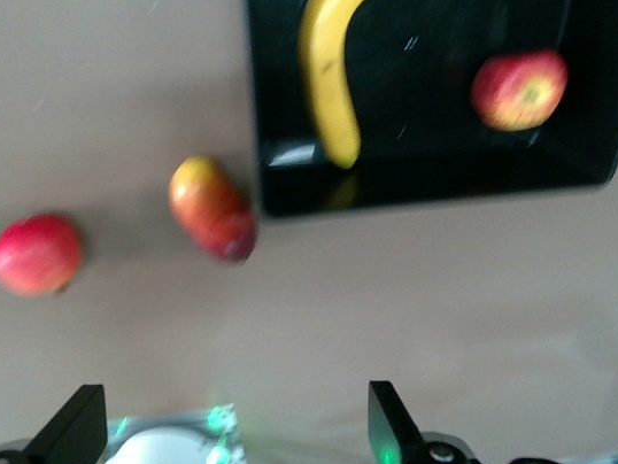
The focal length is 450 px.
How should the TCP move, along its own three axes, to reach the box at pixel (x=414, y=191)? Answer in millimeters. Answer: right 143 millimeters, up 71 millimeters, forward 248 millimeters
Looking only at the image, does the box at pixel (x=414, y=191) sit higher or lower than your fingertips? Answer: higher
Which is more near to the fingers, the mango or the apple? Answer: the mango
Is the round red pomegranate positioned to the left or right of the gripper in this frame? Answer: left
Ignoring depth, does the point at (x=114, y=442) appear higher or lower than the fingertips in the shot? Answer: lower
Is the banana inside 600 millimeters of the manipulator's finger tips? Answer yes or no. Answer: yes
